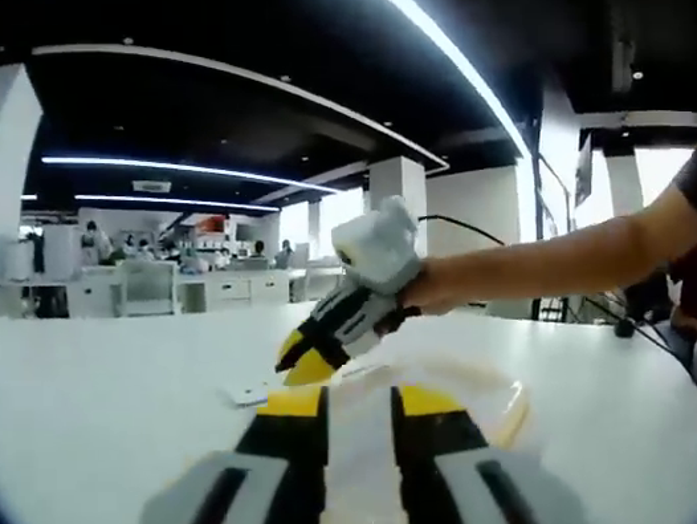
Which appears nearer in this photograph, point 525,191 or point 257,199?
point 525,191

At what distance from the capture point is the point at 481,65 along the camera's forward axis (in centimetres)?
199.6

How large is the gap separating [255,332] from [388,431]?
481 mm

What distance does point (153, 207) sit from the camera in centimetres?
549.7

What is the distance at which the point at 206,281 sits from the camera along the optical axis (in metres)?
2.061

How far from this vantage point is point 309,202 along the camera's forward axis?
5.851 meters

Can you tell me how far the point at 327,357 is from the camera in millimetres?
245

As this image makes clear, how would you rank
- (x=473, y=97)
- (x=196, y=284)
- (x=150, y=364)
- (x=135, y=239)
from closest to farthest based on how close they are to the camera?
(x=150, y=364) < (x=196, y=284) < (x=473, y=97) < (x=135, y=239)

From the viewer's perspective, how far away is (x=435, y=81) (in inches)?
100.67

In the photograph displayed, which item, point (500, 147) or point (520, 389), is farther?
point (500, 147)

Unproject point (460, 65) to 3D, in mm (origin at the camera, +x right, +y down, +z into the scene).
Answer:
(982, -1742, 1880)

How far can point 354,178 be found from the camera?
18.462ft

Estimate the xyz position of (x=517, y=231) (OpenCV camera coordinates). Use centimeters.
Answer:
(297.2, -52.9, 425.2)

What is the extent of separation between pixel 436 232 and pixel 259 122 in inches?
151.52

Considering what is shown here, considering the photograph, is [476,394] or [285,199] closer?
[476,394]

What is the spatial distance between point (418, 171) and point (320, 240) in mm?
2354

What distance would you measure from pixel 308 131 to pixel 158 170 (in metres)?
3.066

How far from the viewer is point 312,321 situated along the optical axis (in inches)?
11.19

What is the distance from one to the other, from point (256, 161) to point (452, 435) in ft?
17.150

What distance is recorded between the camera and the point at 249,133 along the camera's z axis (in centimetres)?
360.3

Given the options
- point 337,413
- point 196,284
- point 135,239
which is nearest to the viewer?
point 337,413

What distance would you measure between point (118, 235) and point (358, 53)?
6386mm

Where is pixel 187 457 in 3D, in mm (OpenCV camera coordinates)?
(-154, 184, 182)
